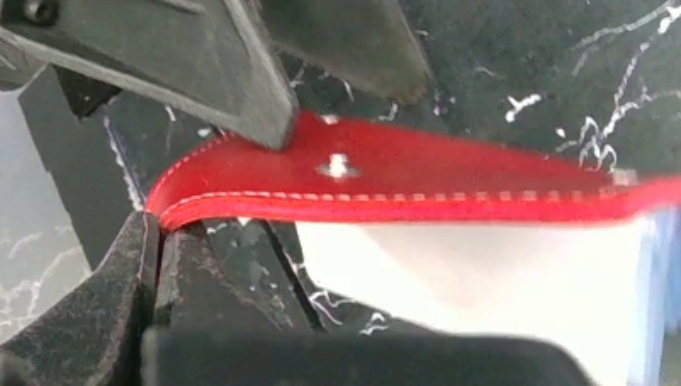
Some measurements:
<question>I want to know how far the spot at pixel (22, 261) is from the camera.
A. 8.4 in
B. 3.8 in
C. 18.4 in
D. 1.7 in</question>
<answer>C. 18.4 in</answer>
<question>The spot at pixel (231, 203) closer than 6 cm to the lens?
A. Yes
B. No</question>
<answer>B. No</answer>
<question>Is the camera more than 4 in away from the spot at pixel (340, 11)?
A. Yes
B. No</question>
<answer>A. Yes</answer>
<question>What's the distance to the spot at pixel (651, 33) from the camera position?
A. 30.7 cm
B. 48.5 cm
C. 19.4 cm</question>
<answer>A. 30.7 cm</answer>
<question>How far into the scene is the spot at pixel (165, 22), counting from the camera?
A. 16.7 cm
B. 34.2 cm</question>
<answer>A. 16.7 cm</answer>
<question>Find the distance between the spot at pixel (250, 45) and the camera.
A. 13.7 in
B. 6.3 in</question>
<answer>B. 6.3 in</answer>
